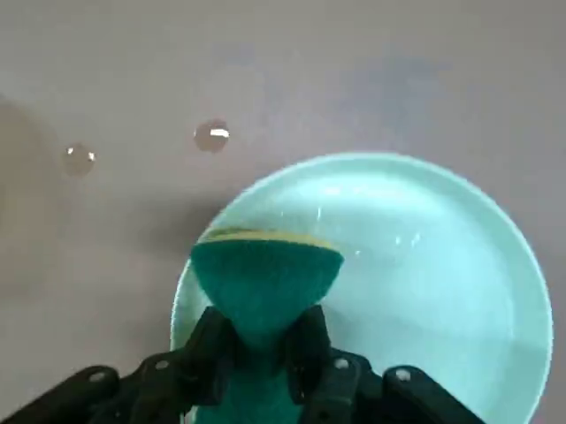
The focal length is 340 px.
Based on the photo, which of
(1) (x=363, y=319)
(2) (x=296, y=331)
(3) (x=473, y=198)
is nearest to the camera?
(2) (x=296, y=331)

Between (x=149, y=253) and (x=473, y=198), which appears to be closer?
(x=473, y=198)

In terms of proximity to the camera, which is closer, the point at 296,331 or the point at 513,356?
the point at 296,331

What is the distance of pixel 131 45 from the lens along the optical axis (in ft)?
0.57

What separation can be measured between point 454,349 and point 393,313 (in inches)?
1.47

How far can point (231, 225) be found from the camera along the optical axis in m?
0.17

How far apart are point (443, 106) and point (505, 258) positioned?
0.08 metres

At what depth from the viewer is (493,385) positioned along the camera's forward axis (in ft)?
0.57

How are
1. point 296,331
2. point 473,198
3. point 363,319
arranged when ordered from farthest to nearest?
point 363,319, point 473,198, point 296,331

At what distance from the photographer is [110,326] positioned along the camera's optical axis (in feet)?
0.62

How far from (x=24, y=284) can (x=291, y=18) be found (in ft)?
0.66

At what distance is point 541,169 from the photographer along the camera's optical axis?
0.562 ft

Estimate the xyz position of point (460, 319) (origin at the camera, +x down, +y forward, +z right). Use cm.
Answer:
(5.4, 17.8, 9.1)

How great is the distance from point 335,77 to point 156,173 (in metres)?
0.10

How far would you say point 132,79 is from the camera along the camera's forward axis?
0.574ft

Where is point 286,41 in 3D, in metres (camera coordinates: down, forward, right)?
(-0.087, 0.170, 0.000)

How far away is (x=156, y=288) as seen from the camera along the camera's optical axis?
0.609 feet

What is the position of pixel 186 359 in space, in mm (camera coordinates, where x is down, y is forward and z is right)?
(44, 104, -30)

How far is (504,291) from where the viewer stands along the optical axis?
0.17m

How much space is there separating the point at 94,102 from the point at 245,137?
81mm

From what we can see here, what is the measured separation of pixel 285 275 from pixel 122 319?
0.12 m

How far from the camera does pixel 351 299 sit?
179 millimetres
